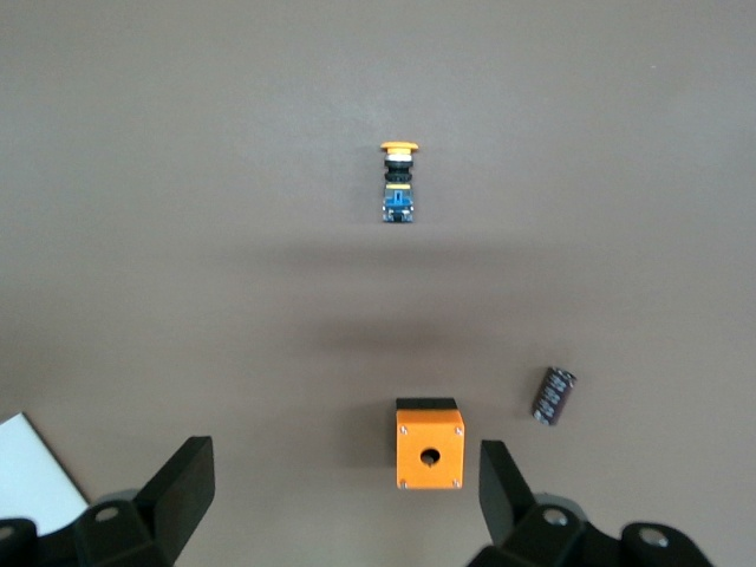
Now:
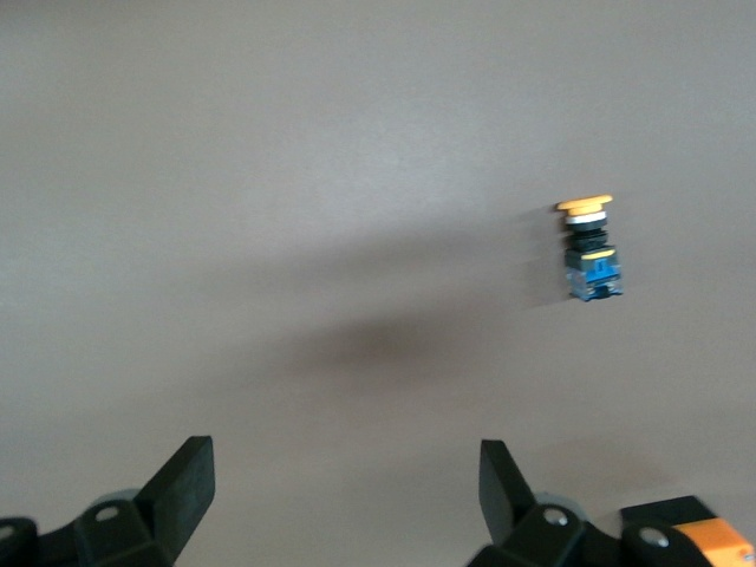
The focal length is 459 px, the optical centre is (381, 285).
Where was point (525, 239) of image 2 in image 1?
[356, 168]
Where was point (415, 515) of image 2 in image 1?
[238, 371]
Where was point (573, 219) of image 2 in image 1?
[389, 156]
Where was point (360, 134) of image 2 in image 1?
[242, 55]
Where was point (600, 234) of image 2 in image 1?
[404, 172]
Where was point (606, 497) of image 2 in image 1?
[388, 387]
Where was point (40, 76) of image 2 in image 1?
out of view
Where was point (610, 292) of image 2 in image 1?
[403, 219]
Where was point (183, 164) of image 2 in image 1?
[96, 46]
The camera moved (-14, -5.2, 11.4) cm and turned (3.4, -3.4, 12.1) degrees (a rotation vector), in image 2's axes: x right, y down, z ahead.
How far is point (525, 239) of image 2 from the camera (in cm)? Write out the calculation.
In image 1: (356, 168)
Lens distortion: small
Without the rotation = (356, 168) rotated by (-3.4, 3.4, -12.1) degrees = (362, 202)
Disparity in x = 362 − 525 = -163 px
Pixels from centre = 362 − 381 = -19 px
Depth = (focal length × move right − pixels from centre × move ahead) ÷ disparity = (459 × (-14) − (-19) × 11.4) ÷ (-163) = (-6426 − (-216.6)) ÷ (-163) = -6209.4 ÷ (-163) = 38.1 cm
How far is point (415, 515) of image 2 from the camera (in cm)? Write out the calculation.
In image 1: (238, 371)
Lens distortion: small
Without the rotation = (238, 371) rotated by (-3.4, 3.4, -12.1) degrees = (289, 423)
Disparity in x = 289 − 415 = -126 px
Pixels from centre = 289 − 381 = -92 px
Depth = (focal length × move right − pixels from centre × move ahead) ÷ disparity = (459 × (-14) − (-92) × 11.4) ÷ (-126) = (-6426 − (-1048.8)) ÷ (-126) = -5377.2 ÷ (-126) = 42.7 cm
